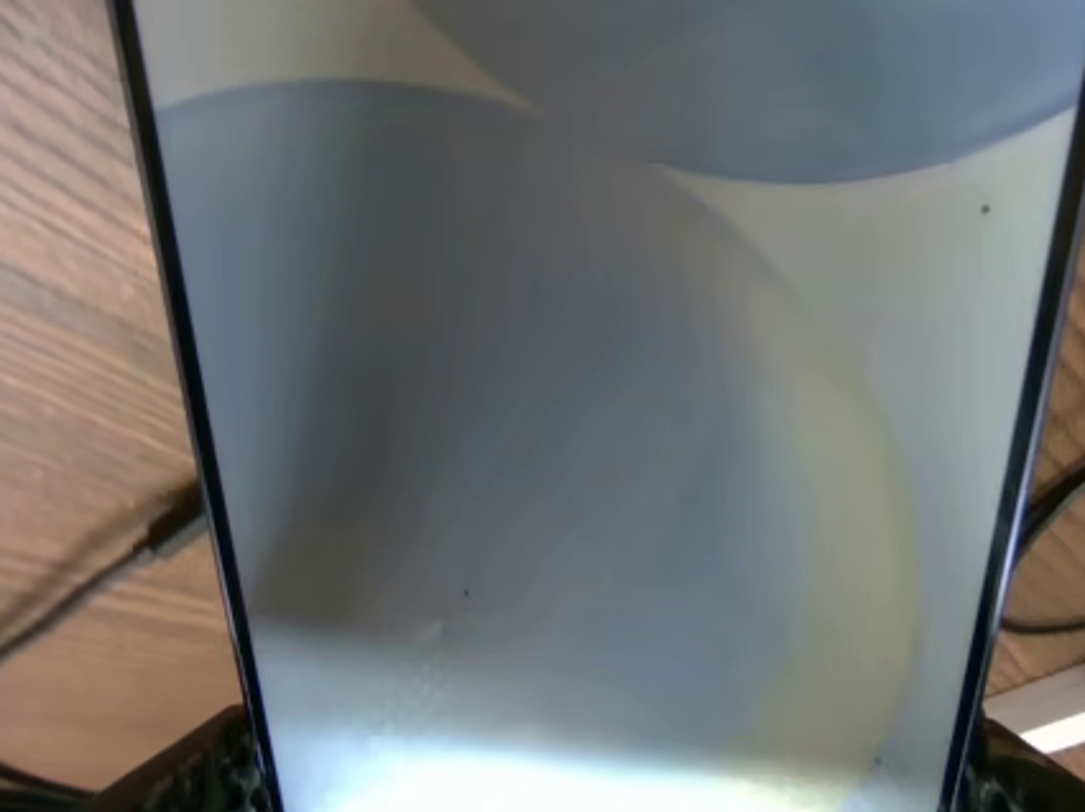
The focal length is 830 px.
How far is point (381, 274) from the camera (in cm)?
7.1
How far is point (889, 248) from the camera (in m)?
0.07
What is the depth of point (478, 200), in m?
0.07
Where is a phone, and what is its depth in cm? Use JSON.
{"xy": [613, 256], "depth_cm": 6.8}
